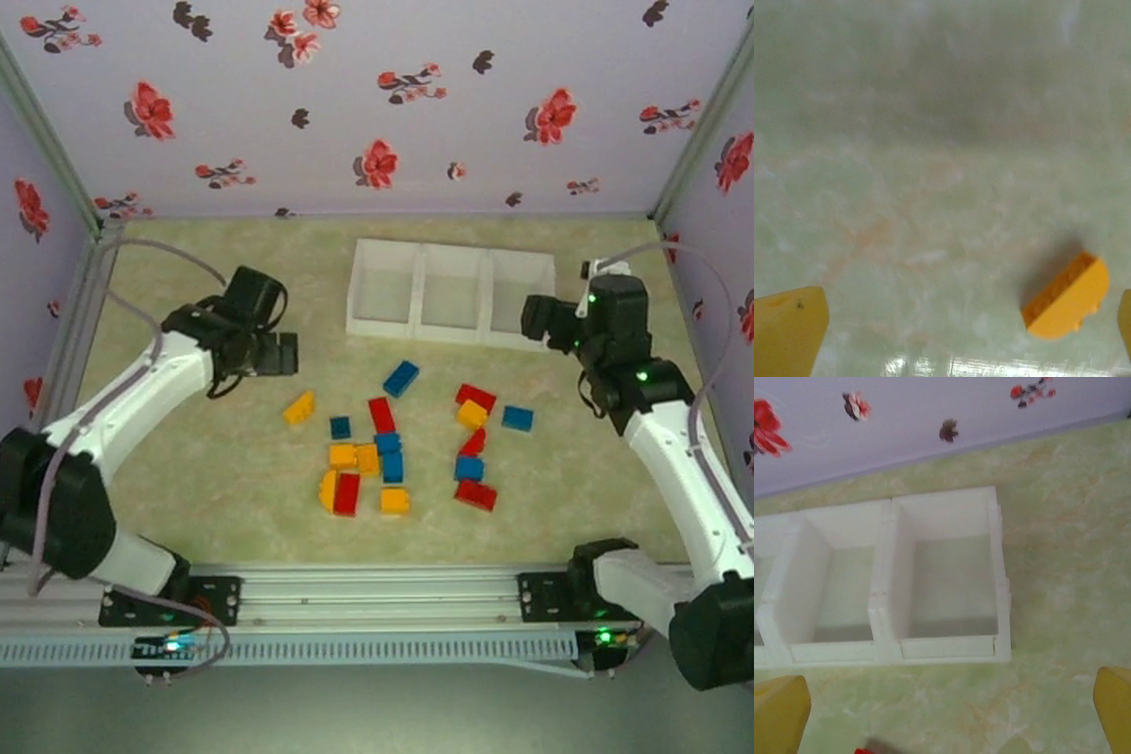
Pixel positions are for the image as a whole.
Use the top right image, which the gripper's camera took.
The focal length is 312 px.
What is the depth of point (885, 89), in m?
0.233
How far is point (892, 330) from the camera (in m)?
0.225
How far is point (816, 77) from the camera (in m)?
0.236
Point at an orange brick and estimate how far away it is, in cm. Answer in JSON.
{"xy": [1066, 295], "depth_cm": 19.2}
